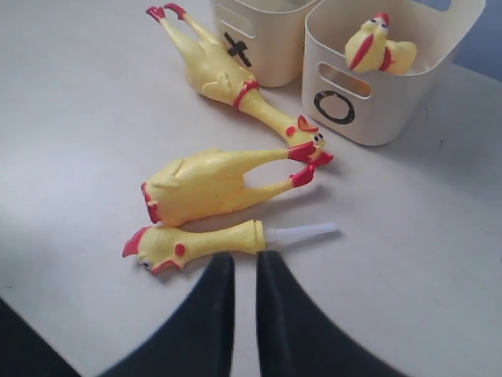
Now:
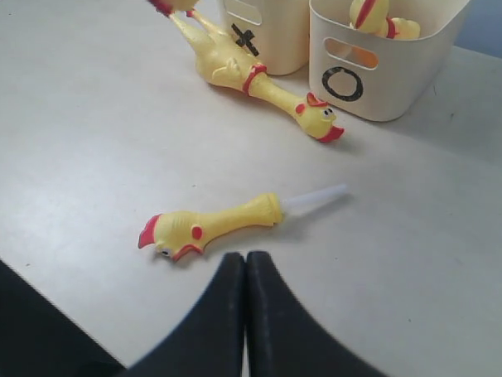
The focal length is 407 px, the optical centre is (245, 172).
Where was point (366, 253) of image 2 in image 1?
[347, 289]
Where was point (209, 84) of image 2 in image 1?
[198, 94]
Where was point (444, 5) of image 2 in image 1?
[443, 24]
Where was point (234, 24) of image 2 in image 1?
[226, 33]
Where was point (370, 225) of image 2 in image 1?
[353, 259]
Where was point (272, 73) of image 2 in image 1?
[263, 85]
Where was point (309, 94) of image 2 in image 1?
[300, 117]
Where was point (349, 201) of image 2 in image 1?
[334, 232]
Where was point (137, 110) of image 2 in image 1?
[123, 119]
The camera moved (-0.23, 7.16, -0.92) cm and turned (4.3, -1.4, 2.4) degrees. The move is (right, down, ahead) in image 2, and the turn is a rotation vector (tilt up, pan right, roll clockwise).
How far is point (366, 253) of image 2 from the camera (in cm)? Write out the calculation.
Match in image 1: (347, 289)
Lens distortion: small
Corrected for the turn = (347, 289) rotated by (-4.3, 1.4, -2.4) degrees = (366, 319)
Shift in y = 319 − 253 = 66 px
Pixels from centre = 319 − 172 = 147 px
Depth = (focal length × move down − pixels from centre × move ahead) ÷ shift = (407 × 7.16 − 147 × (-0.92)) ÷ 66 = (2914.12 − (-135.24)) ÷ 66 = 3049.36 ÷ 66 = 46.2 cm
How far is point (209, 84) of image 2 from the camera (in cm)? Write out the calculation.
Match in image 1: (198, 94)
Lens distortion: small
Corrected for the turn = (198, 94) rotated by (-4.3, 1.4, -2.4) degrees = (206, 127)
Shift in y = 127 − 84 = 43 px
Pixels from centre = 127 − 172 = -45 px
Depth = (focal length × move down − pixels from centre × move ahead) ÷ shift = (407 × 7.16 − (-45) × (-0.92)) ÷ 43 = (2914.12 − 41.4) ÷ 43 = 2872.72 ÷ 43 = 66.8 cm
